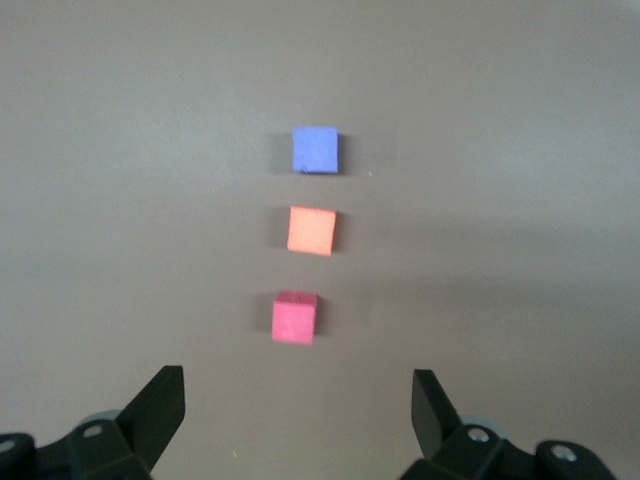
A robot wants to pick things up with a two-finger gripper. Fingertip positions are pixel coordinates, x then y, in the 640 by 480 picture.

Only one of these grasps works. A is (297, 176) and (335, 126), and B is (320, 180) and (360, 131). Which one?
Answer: A

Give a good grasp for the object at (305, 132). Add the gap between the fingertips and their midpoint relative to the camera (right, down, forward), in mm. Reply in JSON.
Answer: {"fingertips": [[289, 152], [344, 152]], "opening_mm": 79, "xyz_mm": [-10, -133, 559]}

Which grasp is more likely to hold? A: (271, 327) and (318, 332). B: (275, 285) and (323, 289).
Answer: A

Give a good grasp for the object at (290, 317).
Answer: [[270, 313], [321, 318]]

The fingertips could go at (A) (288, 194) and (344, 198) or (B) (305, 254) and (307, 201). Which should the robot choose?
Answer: B

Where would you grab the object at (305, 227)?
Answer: [[285, 225], [340, 232]]

